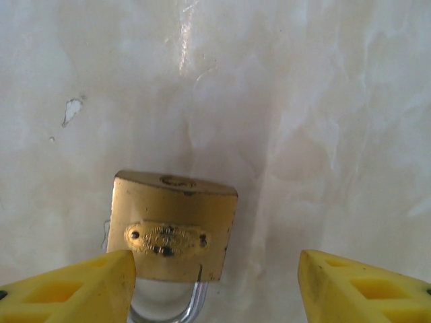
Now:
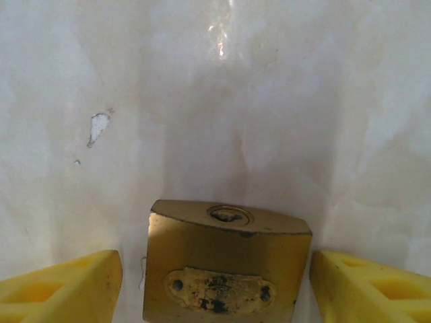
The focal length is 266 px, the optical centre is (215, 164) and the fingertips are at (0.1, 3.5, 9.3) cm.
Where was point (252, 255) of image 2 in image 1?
[193, 209]
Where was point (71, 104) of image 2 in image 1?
[49, 90]
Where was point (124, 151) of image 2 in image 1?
[93, 130]
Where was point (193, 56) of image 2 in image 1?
[152, 59]
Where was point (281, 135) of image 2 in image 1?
[217, 123]
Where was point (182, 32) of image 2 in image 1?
[144, 40]
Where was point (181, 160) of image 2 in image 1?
[140, 139]
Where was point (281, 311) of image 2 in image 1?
[215, 255]
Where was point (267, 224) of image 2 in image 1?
[205, 188]
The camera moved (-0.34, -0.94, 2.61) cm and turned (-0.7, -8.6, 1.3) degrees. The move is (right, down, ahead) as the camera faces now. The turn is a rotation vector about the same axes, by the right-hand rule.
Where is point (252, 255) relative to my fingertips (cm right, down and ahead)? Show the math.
Same point in image 1: (193, 209)
Lens distortion: small
With the camera's turn undone = (193, 209) rotated by (0.7, 8.6, -1.3) degrees = (234, 206)
Disparity in y = 206 − 255 = -49 px
Pixels from centre = 206 − 164 = 42 px
Depth = (focal length × move down − pixels from centre × move ahead) ÷ disparity = (266 × (-0.94) − 42 × 2.61) ÷ (-49) = (-250.04 − 109.62) ÷ (-49) = -359.66 ÷ (-49) = 7.3 cm
Right of the camera = (x − centre x) × depth ÷ focal length = (252 − 215) × 7.3 ÷ 266 = 1.0 cm
Down from the camera = (y − centre y) × depth ÷ focal length = (255 − 164) × 7.3 ÷ 266 = 2.5 cm
Offset = (right, down, depth) − fingertips = (1.0, 2.5, 7.3) − (0.1, 3.5, 9.3) = (0.9, -1.0, -2.0) cm
Would closing now pinch that exact spot? maybe
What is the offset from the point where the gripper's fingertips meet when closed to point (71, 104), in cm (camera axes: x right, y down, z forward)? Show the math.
Same point in image 1: (49, 90)
Lens distortion: small
With the camera's turn undone = (49, 90) rotated by (0.7, 8.6, -1.3) degrees = (98, 95)
Disparity in x = 98 − 71 = 27 px
Pixels from centre = 98 − 215 = -117 px
Depth = (focal length × move right − pixels from centre × move ahead) ÷ disparity = (266 × (-0.34) − (-117) × 2.61) ÷ 27 = (-90.44 − (-305.37)) ÷ 27 = 214.93 ÷ 27 = 8.0 cm
Right of the camera = (x − centre x) × depth ÷ focal length = (71 − 215) × 8.0 ÷ 266 = -4.3 cm
Down from the camera = (y − centre y) × depth ÷ focal length = (104 − 164) × 8.0 ÷ 266 = -1.8 cm
Offset = (right, down, depth) − fingertips = (-4.3, -1.8, 8.0) − (0.1, 3.5, 9.3) = (-4.4, -5.3, -1.3) cm
Would closing now pinch that exact spot? no
